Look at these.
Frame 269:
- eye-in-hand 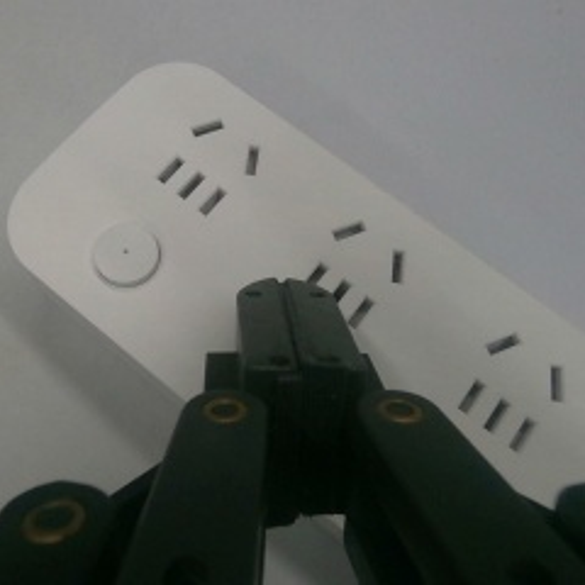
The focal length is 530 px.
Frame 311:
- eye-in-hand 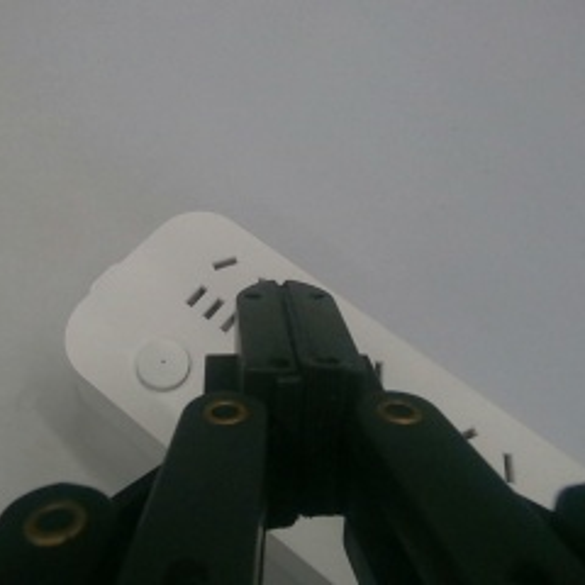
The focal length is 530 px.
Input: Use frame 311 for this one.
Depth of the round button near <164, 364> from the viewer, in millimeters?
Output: About 146 mm
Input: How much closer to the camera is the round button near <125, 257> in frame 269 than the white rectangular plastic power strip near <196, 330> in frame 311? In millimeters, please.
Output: 36 mm
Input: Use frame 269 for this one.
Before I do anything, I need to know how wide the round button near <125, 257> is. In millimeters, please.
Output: About 15 mm
